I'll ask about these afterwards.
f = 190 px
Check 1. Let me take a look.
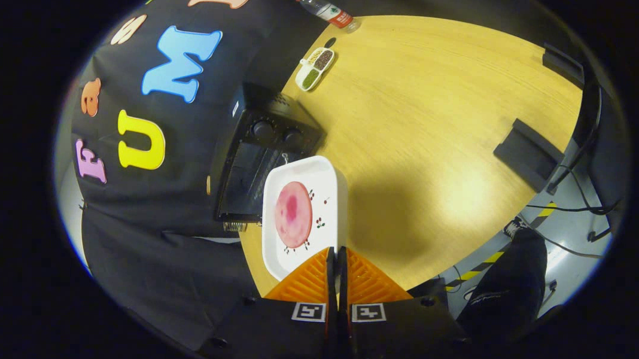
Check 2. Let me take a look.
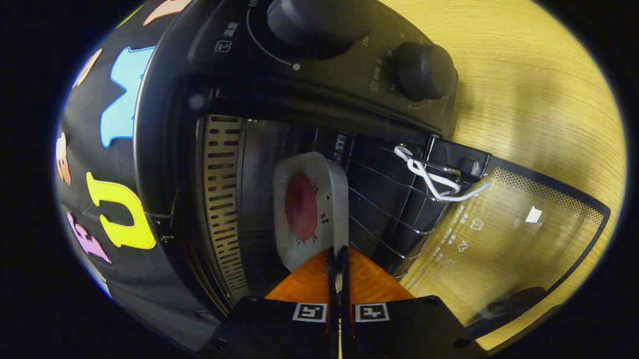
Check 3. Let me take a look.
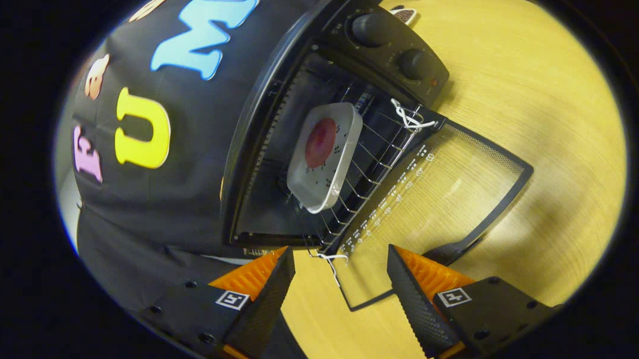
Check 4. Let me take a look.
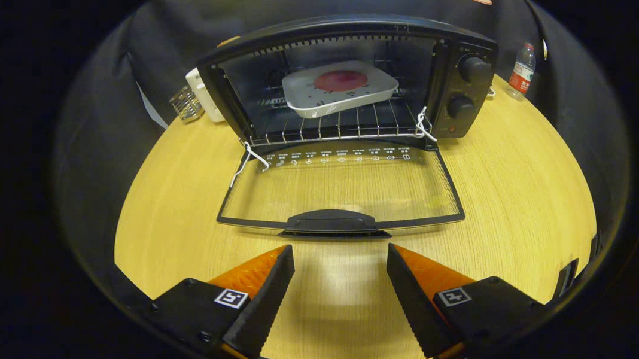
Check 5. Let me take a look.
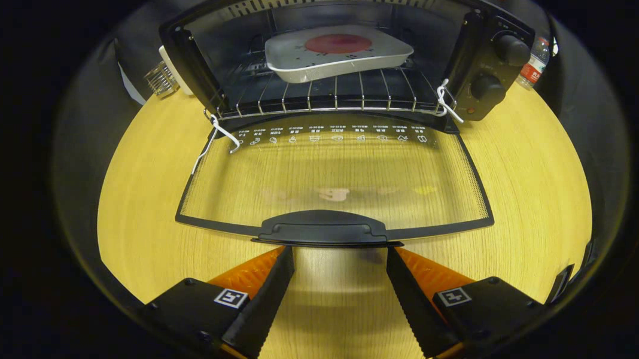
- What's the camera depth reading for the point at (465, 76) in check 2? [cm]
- about 10.7 cm
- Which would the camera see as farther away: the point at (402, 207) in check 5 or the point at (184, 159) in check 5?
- the point at (184, 159) in check 5
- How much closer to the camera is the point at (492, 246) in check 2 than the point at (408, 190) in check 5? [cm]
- 7.0 cm
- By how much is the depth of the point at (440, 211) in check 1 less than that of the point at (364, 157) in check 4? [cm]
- 5.9 cm
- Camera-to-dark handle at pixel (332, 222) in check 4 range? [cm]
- about 16.1 cm
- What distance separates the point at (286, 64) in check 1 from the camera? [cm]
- about 63.7 cm
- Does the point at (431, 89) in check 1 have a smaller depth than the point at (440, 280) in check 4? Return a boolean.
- false
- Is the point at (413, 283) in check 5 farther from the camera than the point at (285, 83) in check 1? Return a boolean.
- false
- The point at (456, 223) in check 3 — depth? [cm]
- about 14.7 cm
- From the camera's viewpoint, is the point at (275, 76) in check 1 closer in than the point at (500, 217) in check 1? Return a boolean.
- false
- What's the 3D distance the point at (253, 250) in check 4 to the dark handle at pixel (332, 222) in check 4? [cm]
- about 10.4 cm
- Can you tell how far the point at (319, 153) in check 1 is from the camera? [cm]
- about 42.9 cm
